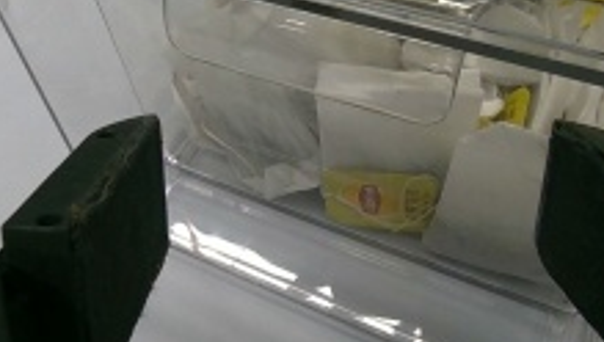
Which one's nearer, the spot at x=492, y=340 or the spot at x=4, y=12?
a) the spot at x=4, y=12 b) the spot at x=492, y=340
a)
In this picture, how far from the camera is the box near x=381, y=302?
a) 18.0 cm b) 61.8 cm c) 33.3 cm d) 114.5 cm
a)
Need the closer of the spot at x=20, y=268 and the spot at x=277, y=299 to the camera.
a) the spot at x=277, y=299 b) the spot at x=20, y=268
b)
Estimate depth: the spot at x=384, y=244.
a) 29.2 cm b) 18.3 cm c) 74.6 cm d) 46.7 cm
b)
distance camera the spot at x=393, y=202
a) 17.0 cm b) 8.1 cm c) 35.9 cm
a)
Tell me how far into the scene the spot at x=514, y=255 sits, measured from the camera.
a) 55.9 cm b) 16.0 cm c) 36.9 cm d) 24.3 cm
b)
